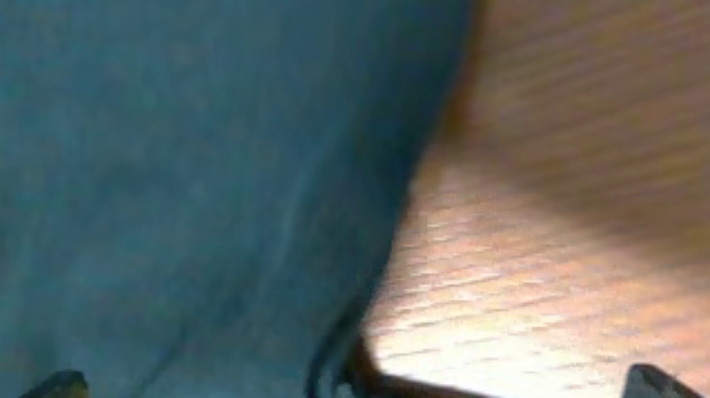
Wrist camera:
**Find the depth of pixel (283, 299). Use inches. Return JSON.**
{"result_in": 7}

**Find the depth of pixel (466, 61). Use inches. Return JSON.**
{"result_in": 7}

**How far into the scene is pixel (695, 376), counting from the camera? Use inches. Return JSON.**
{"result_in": 6}

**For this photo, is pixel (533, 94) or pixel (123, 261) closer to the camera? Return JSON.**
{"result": "pixel (533, 94)"}

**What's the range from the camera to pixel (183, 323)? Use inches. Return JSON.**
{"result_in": 8}

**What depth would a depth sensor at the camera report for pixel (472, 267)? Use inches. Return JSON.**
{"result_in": 7}

